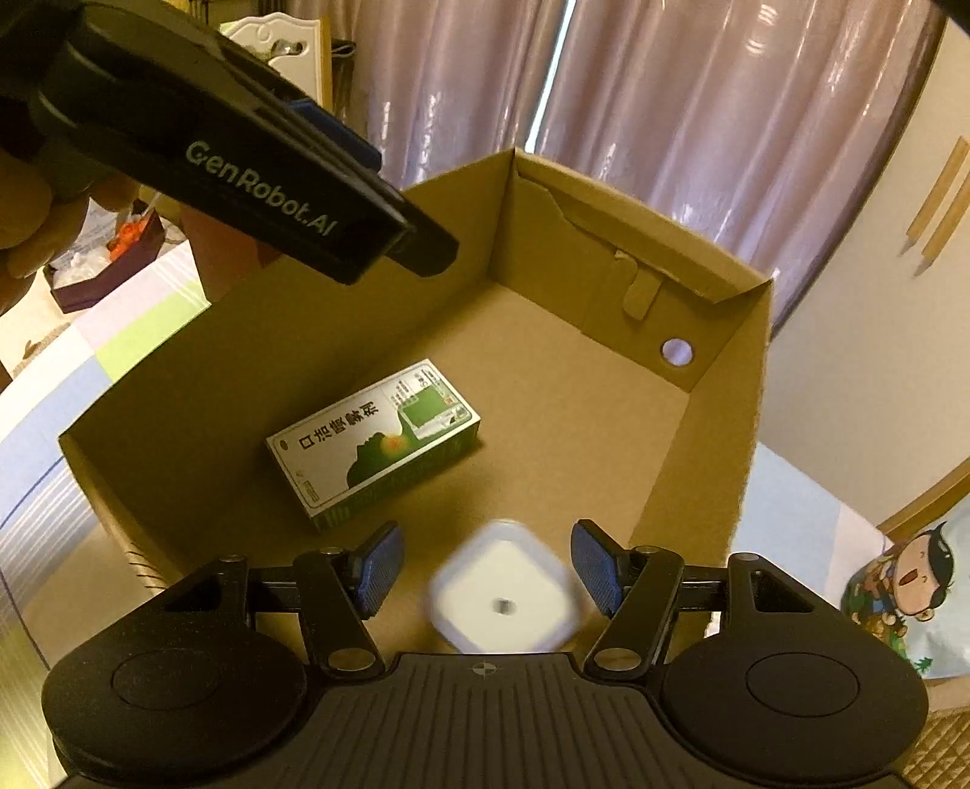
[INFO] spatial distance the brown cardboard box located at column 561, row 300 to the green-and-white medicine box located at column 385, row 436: 19 cm.
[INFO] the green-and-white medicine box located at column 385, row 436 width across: 6 cm.
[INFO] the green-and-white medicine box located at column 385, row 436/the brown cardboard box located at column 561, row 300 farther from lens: The brown cardboard box.
